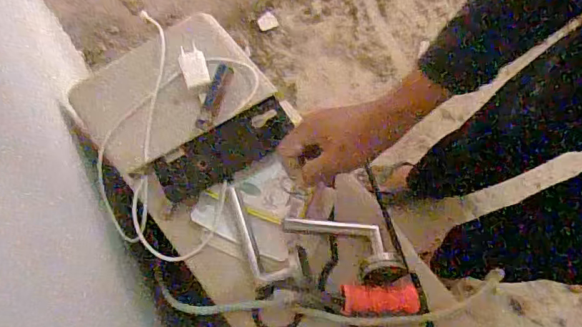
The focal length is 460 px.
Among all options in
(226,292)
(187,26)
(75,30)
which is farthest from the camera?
(75,30)

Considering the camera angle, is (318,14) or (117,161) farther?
(318,14)

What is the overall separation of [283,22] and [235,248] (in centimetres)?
85.7

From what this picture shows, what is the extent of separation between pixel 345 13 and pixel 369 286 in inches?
36.33

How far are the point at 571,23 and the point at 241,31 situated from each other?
91.6 centimetres

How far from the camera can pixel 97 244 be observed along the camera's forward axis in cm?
59.6

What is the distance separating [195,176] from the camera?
0.569m

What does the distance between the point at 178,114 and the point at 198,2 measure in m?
0.717

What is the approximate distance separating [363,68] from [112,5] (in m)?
0.718

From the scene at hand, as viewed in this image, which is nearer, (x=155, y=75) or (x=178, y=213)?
(x=178, y=213)

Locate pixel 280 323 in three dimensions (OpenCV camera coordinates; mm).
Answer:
(-12, 184, 530)

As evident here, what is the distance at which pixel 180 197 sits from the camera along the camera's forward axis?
573 mm

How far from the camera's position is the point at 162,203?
577 millimetres

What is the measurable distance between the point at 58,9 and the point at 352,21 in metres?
0.805

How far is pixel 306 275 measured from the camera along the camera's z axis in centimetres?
53.6

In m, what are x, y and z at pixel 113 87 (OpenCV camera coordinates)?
(-0.247, -0.105, 0.640)

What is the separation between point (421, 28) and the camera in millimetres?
1258

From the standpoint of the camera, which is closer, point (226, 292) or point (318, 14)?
point (226, 292)

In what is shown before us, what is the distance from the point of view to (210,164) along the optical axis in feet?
1.853

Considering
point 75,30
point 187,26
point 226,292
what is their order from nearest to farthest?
1. point 226,292
2. point 187,26
3. point 75,30

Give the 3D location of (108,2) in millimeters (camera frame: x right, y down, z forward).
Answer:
(-507, -447, 1285)

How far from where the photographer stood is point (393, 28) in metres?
1.261

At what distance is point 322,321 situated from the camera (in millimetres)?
523
